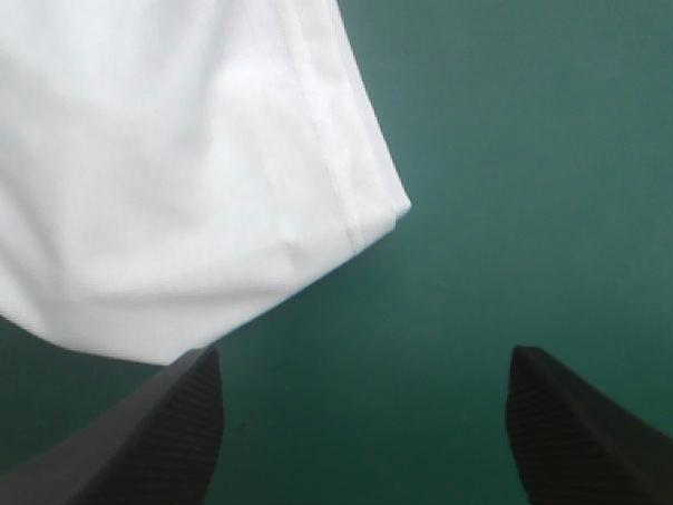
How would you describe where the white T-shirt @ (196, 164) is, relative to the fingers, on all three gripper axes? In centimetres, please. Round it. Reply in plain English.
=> 7 cm to the left, 2 cm up and 12 cm forward to get there.
